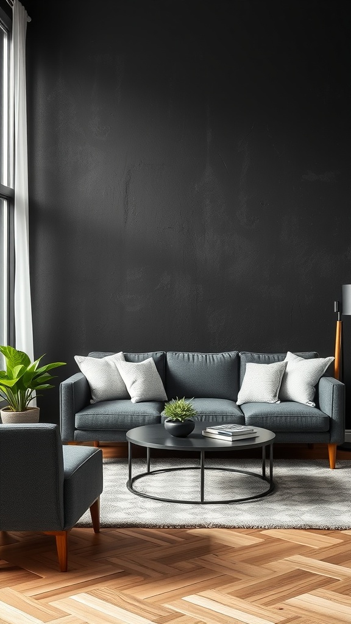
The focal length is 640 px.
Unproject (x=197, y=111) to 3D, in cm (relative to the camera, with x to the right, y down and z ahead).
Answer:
(20, -187, 598)

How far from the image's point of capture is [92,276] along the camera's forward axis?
236 inches

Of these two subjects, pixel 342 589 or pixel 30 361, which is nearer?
pixel 342 589

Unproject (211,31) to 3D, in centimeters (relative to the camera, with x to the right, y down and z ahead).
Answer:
(33, -259, 595)

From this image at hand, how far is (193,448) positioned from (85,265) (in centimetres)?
267

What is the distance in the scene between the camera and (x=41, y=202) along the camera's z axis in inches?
237

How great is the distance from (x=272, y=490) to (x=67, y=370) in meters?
2.50

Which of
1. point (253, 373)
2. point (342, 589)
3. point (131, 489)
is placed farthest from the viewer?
point (253, 373)

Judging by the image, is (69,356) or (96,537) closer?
(96,537)

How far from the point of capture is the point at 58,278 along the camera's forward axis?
6000mm

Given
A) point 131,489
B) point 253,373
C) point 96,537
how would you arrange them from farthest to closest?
point 253,373 → point 131,489 → point 96,537

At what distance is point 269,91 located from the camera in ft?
19.5

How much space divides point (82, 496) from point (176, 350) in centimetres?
293

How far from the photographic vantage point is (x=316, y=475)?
4.66 metres

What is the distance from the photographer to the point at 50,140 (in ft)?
19.7

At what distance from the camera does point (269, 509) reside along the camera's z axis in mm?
3867

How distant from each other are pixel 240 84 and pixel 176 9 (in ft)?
3.01

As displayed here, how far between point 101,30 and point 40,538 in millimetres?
4619

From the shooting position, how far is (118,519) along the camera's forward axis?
3.68 metres

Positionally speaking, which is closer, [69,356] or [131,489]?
[131,489]

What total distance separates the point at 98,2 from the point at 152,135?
134 centimetres

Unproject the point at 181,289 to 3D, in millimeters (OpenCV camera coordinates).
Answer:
(54, -213, 5977)

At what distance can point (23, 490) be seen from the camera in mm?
2912
